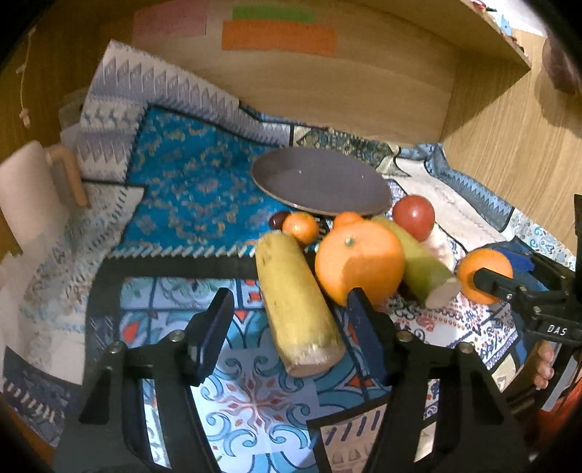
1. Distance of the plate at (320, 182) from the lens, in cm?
31.0
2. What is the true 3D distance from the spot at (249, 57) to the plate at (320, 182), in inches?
10.2
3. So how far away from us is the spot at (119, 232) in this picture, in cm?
19.8
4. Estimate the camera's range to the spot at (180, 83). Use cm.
20.1
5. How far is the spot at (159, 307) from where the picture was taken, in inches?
5.2
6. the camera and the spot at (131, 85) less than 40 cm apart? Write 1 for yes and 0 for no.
1
